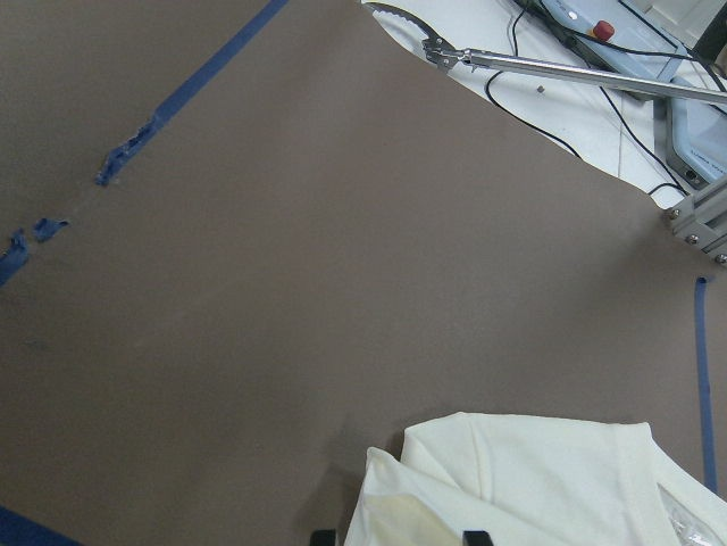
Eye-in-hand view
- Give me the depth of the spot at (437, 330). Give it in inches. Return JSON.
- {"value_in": 11.9}
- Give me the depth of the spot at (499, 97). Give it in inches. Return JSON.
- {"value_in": 25.4}
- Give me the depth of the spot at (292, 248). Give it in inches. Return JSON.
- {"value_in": 11.4}
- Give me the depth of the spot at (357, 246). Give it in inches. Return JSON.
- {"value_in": 12.2}
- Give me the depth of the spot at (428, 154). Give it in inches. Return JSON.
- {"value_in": 14.8}
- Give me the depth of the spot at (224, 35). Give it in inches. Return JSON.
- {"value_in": 13.9}
